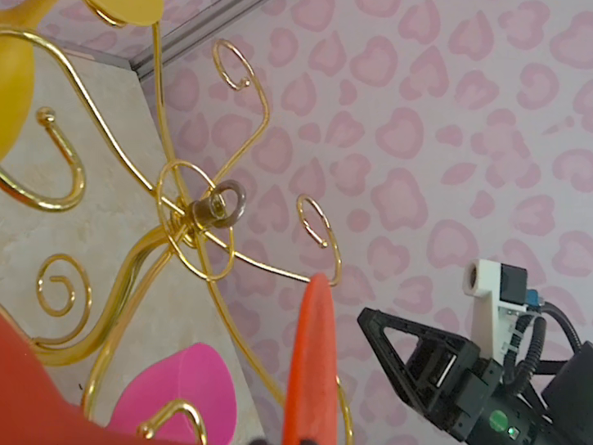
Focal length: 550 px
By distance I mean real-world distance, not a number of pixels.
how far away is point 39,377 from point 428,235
29.6 inches
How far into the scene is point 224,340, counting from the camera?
33.3 inches
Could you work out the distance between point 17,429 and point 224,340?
29.6 inches
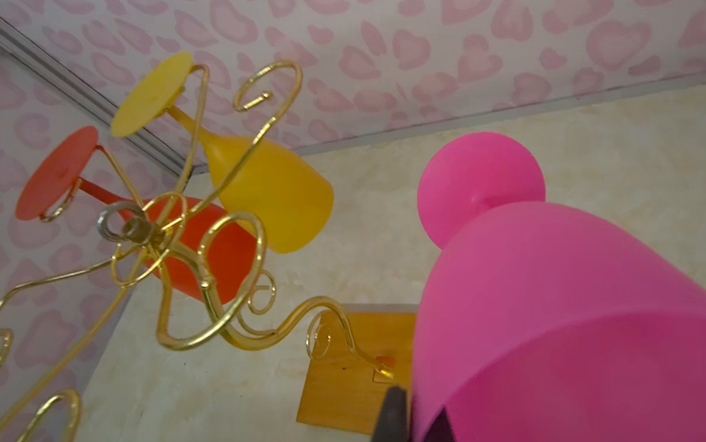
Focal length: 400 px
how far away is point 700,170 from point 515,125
8.9 inches
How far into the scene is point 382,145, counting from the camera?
26.1 inches
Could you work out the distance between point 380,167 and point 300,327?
10.0 inches
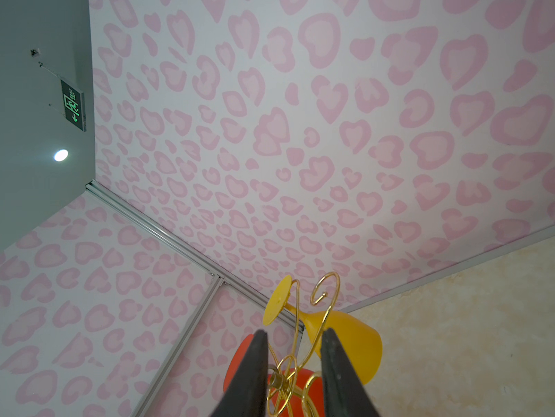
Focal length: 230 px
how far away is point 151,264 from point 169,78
23.4 inches
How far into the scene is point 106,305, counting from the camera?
29.5 inches
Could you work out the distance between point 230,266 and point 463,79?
33.1 inches
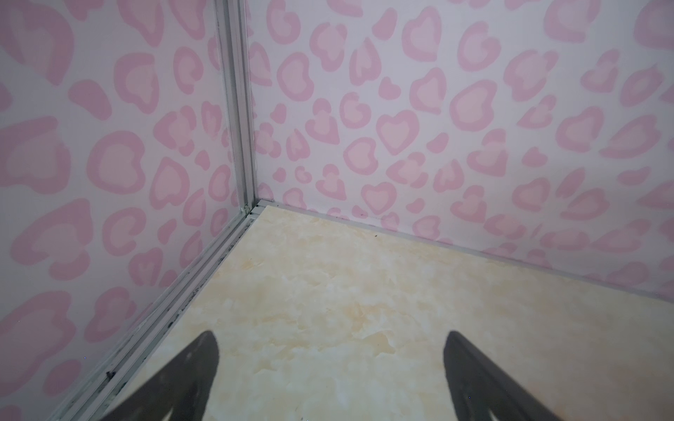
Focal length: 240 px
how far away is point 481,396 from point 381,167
16.5 inches
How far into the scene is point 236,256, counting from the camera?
15.9 inches
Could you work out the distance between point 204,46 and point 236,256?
12.3 inches
